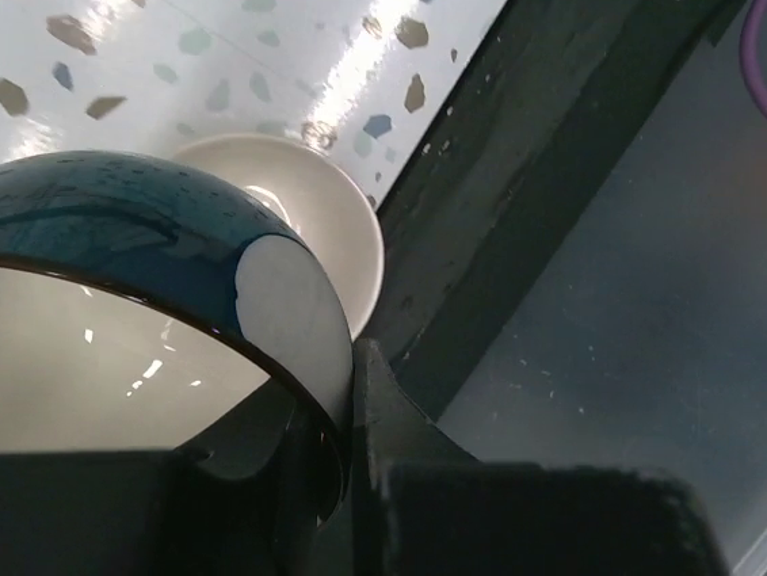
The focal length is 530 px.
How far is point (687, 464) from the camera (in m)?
0.03
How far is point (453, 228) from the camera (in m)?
0.31
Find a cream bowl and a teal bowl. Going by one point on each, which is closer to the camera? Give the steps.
Cream bowl: at (327, 216), depth ≈ 24.8 cm
Teal bowl: at (103, 216), depth ≈ 8.5 cm
Comparison: 8.5 < 24.8
Closer to the camera: teal bowl
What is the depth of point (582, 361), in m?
0.37
